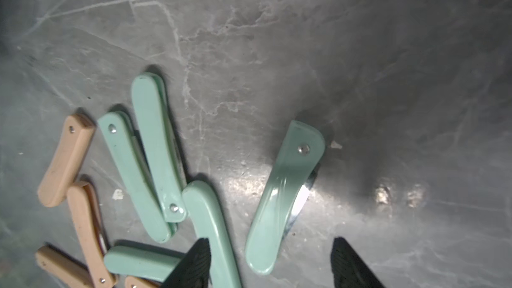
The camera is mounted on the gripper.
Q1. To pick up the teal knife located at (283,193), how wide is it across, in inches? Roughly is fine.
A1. roughly 1 in

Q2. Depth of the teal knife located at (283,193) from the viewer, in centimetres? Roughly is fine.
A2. roughly 13 cm

